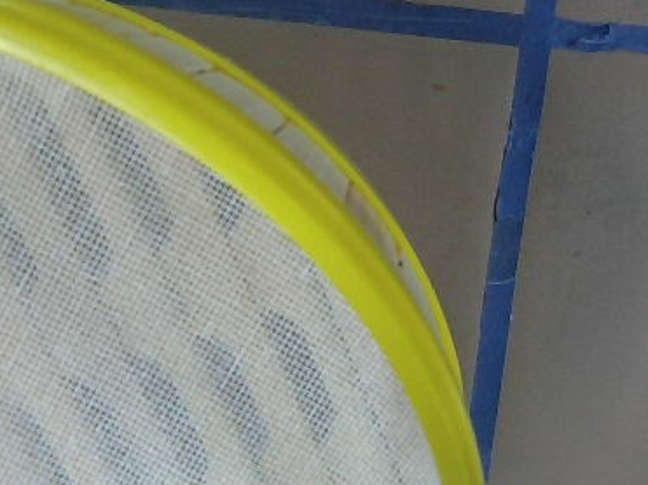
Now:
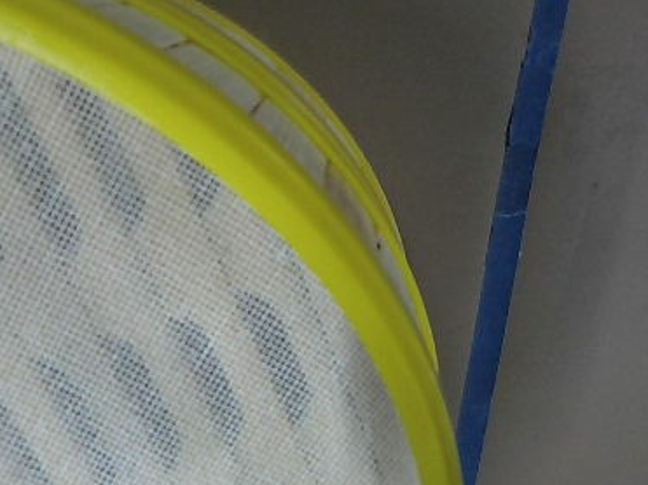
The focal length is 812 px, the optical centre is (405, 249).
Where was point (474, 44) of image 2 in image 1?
[461, 134]
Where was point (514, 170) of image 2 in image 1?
[502, 242]
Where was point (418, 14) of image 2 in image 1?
[410, 110]
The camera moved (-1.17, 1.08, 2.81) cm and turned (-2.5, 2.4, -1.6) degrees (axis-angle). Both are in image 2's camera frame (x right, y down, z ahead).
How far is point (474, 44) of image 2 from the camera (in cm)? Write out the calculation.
Match in image 1: (461, 134)
Lens distortion: small
Corrected for the turn = (461, 134) rotated by (2.5, -2.4, 1.6) degrees = (431, 99)
Shift in y = 99 - 44 = 55 px
Pixels from centre = 99 - 249 = -150 px
Depth = (focal length * move down - pixels from centre * move ahead) / shift = (812 * 1.08 - (-150) * 2.81) / 55 = (876.96 - (-421.5)) / 55 = 1298.46 / 55 = 23.6 cm
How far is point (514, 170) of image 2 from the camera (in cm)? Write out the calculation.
Match in image 1: (502, 242)
Lens distortion: small
Corrected for the turn = (502, 242) rotated by (2.5, -2.4, 1.6) degrees = (468, 209)
Shift in x = 468 - 514 = -46 px
Pixels from centre = 468 - 405 = 63 px
Depth = (focal length * move right - pixels from centre * move ahead) / shift = (812 * (-1.17) - 63 * 2.81) / (-46) = (-950.04 - 177.03) / (-46) = -1127.07 / (-46) = 24.5 cm
